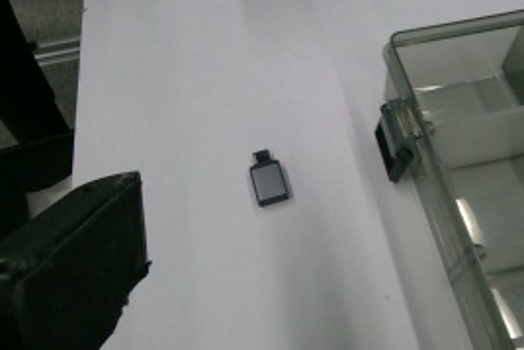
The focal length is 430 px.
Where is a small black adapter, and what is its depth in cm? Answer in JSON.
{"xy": [268, 184], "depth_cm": 19.2}
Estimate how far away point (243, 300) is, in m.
0.174
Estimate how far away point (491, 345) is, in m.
0.141
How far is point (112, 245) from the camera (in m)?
0.075
